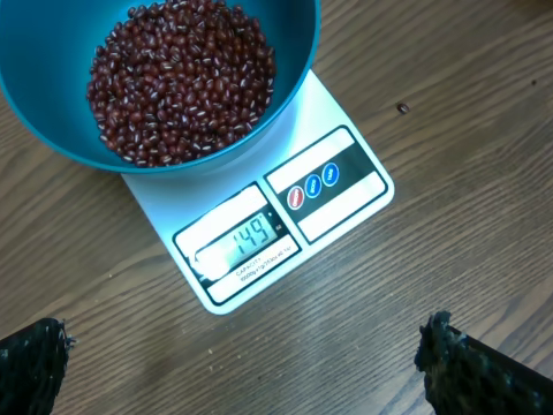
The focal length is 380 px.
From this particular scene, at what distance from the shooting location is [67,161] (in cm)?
27.3

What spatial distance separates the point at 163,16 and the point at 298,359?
9.63 inches

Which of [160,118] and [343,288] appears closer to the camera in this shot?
[160,118]

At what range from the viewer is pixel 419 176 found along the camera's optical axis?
0.917ft

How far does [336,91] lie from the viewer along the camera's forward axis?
292 millimetres

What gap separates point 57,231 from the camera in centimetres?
26.2

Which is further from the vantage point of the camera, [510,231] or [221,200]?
[510,231]

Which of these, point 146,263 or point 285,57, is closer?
point 285,57

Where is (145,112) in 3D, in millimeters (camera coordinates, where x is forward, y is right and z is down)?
(223, -80, -58)

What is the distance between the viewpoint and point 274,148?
0.256 m

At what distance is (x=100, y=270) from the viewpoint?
0.257m

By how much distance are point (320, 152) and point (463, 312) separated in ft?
0.476

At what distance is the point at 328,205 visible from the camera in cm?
25.6

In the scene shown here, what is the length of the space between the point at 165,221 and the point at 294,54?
132mm

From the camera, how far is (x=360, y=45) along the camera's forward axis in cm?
30.1

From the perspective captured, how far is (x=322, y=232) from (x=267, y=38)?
0.132m

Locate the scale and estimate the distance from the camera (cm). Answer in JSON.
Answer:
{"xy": [340, 196], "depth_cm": 25.7}

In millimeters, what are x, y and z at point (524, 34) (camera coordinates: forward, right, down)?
(307, 195, -136)
